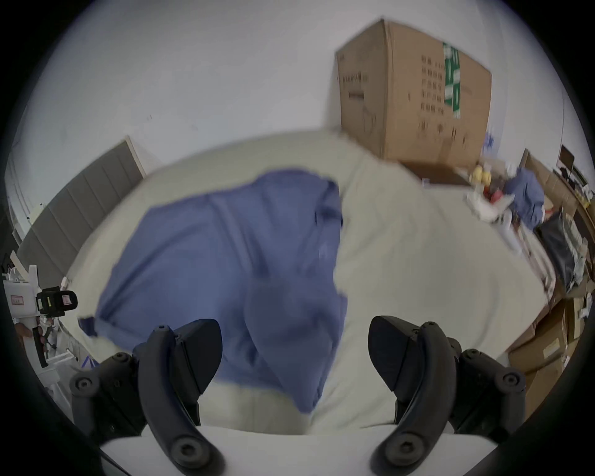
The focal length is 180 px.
1. Does the camera see the surface at 270,293 from a shorter distance than the surface at 318,85?
yes
2. Depth of the surface at 178,233 from the viewer in meters?
Its depth is about 0.365 m.
3. What's the distance from my viewpoint to the surface at 274,245 in meters?
Looks like 0.309 m.
4. Give me the range from the camera to the surface at 431,288. Measure in meters.
Somewhere near 0.213 m.
5. the surface at 368,281 further than 0.54 m from cam
no
6. Give the depth of the surface at 277,332 relative to the camera. Measure in meters.
Close to 0.199 m.
